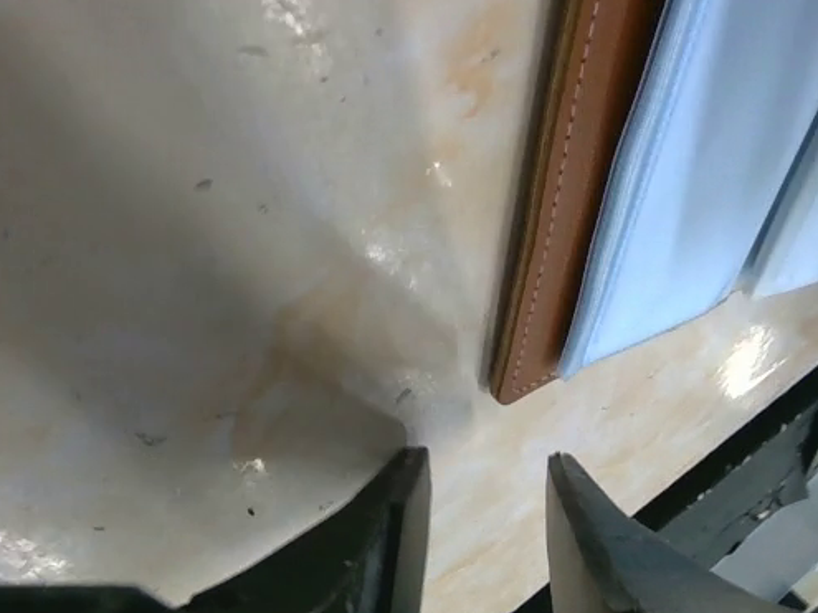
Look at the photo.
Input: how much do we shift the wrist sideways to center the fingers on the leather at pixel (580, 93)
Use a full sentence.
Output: With respect to the gripper tips, the lateral displacement of the leather at pixel (580, 93) is 1.5 centimeters to the right.
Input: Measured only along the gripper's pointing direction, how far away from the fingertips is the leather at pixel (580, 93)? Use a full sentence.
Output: Depth-wise, along the approach, the leather at pixel (580, 93) lies in front of the fingers by 2.0 centimeters.
